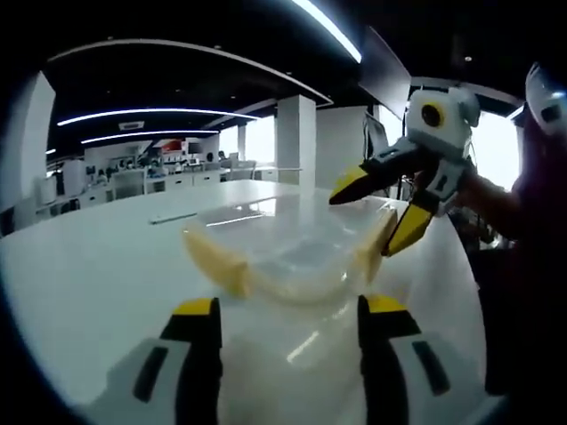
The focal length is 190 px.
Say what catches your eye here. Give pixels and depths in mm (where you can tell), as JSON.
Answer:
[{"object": "clear storage box", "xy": [284, 241]}, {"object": "white pillar", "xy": [299, 141], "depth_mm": 4471}]

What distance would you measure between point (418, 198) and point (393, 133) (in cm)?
472.9

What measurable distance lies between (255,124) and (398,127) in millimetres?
4272

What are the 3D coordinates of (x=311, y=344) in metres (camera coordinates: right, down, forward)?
(0.021, 0.100, 0.116)

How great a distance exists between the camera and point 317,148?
521.3 centimetres

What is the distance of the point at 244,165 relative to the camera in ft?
9.61

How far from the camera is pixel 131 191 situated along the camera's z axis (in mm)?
1600

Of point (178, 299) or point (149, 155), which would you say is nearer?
point (178, 299)

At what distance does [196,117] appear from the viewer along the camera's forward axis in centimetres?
534.6

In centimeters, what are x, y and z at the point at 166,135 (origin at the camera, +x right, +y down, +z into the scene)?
(-427.7, -280.8, 548.6)

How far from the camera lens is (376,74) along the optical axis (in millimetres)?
651

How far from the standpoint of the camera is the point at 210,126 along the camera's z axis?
5.84 metres

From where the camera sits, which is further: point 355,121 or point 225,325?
point 355,121

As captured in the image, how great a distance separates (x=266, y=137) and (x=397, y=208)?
5.56m

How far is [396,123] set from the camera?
3.53 meters

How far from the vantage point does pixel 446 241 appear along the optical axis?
27.0 cm

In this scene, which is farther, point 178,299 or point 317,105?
point 317,105

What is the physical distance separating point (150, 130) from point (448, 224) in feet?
24.57
